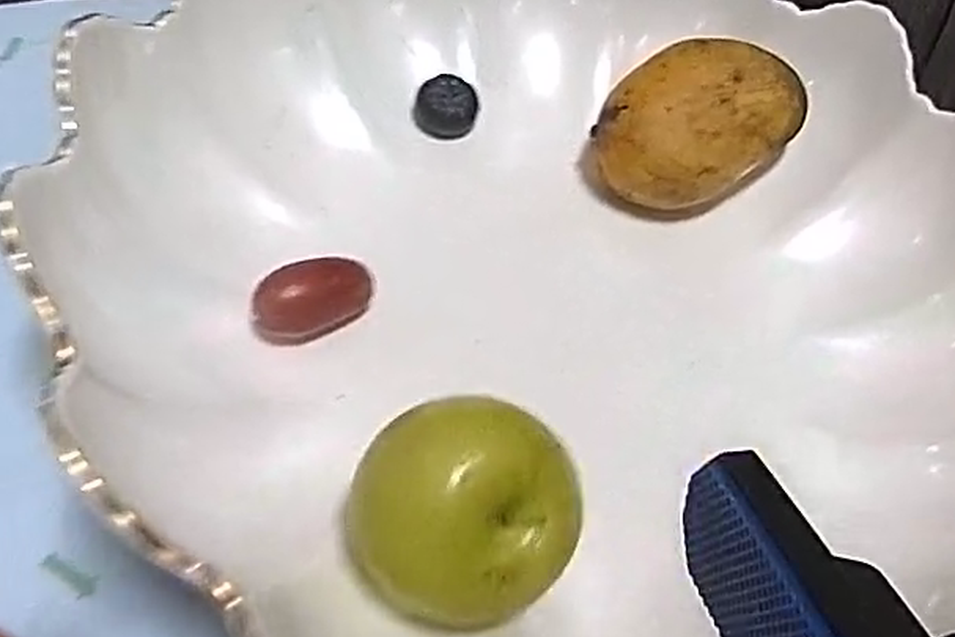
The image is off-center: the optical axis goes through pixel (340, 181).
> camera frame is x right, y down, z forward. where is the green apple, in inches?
1.0, 2.5, 7.4
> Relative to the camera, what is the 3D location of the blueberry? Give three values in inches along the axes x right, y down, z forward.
1.4, -1.2, 12.3
